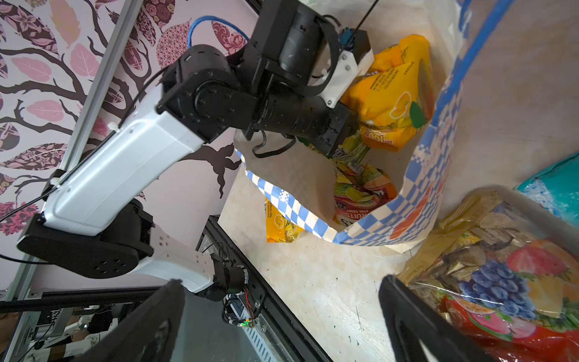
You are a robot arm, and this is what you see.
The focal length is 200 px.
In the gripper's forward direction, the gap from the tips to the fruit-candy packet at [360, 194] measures twenty-six centimetres.
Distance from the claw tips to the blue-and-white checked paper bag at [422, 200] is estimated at fifteen centimetres.
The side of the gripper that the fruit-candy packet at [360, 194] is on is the right.
